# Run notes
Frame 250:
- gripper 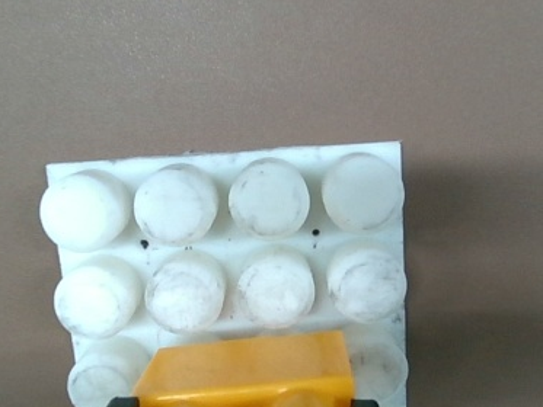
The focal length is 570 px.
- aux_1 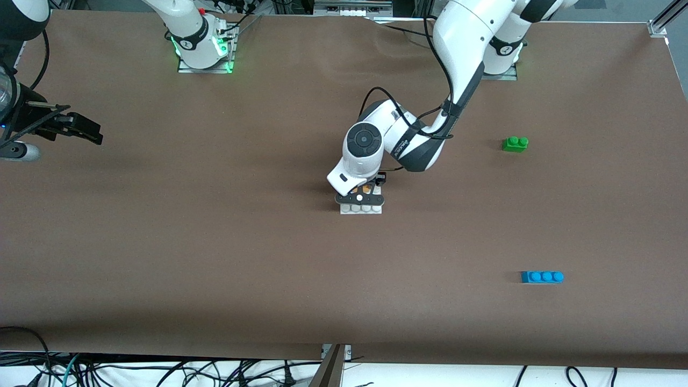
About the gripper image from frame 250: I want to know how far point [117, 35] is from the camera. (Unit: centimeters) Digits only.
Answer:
20
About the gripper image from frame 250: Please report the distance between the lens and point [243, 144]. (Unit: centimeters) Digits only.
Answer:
21
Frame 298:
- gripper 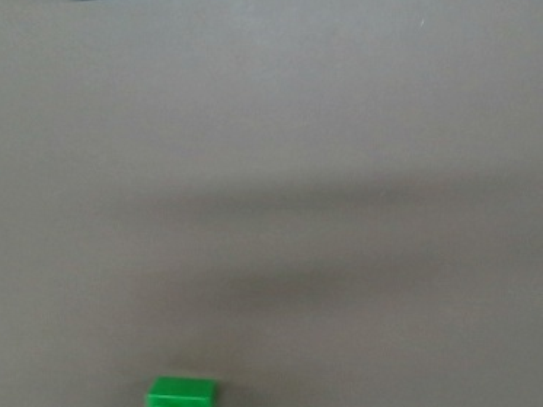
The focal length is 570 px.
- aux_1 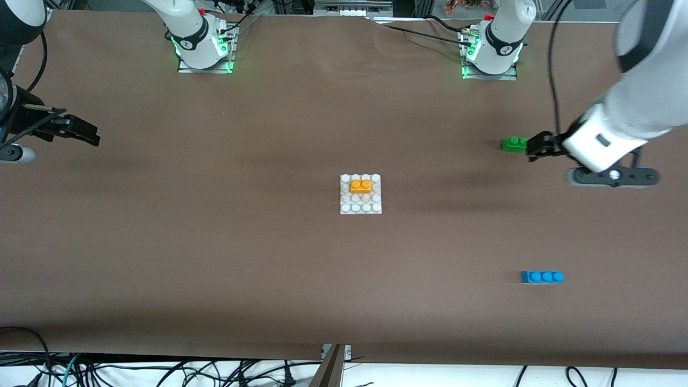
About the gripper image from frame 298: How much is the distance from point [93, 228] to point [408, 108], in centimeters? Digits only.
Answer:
33
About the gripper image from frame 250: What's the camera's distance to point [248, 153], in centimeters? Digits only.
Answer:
20
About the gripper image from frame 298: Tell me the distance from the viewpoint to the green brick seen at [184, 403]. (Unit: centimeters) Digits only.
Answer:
57
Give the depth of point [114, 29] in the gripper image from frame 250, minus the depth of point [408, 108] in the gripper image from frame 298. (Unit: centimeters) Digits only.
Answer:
-33
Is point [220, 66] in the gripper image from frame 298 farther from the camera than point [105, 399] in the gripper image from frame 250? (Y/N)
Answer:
Y.
